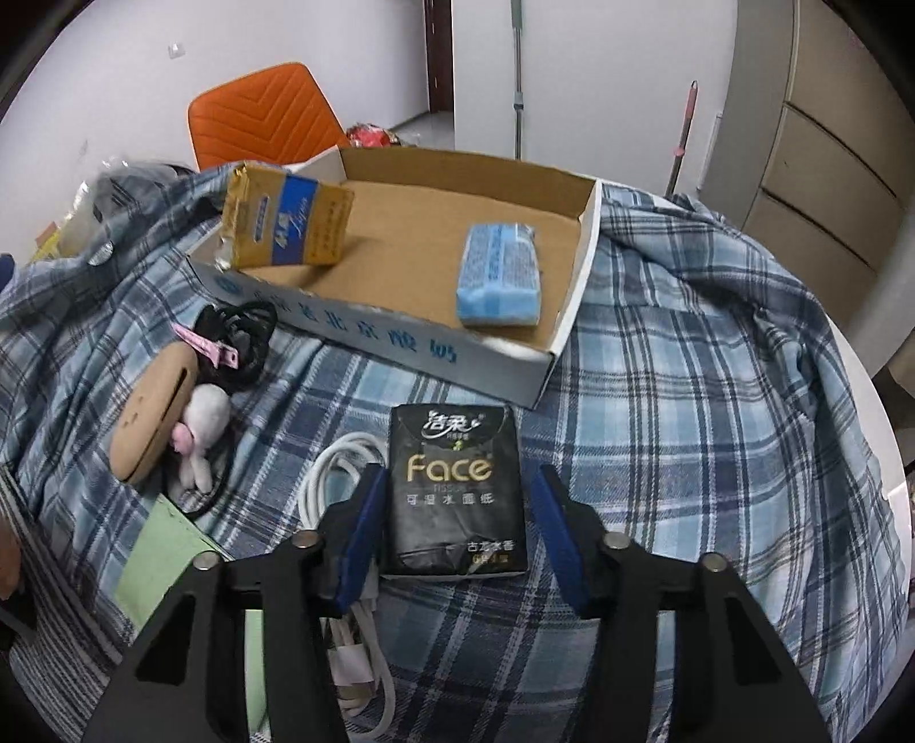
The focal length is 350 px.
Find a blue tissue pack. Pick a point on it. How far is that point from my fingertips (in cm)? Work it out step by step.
Where the fingertips would meet: at (458, 478), depth ≈ 12.9 cm
Blue tissue pack: at (500, 275), depth ≈ 16.9 cm
Forward = object depth - fingertip depth = 16.9 - 12.9 = 4.0 cm
Right of the fingertips ≈ 2.1 cm
Down from the fingertips ≈ -9.0 cm
Total distance = sqrt(forward^2 + right^2 + down^2) = sqrt(4.0^2 + 2.1^2 + (-9.0)^2) = 10.1 cm
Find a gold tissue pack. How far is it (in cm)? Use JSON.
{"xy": [288, 223], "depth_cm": 16.7}
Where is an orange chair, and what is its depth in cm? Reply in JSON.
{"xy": [262, 115], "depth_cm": 57.7}
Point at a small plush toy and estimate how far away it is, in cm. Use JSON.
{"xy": [199, 435], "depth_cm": 12.2}
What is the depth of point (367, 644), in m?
0.091
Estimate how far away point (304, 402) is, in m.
0.159
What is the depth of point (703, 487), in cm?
12.8
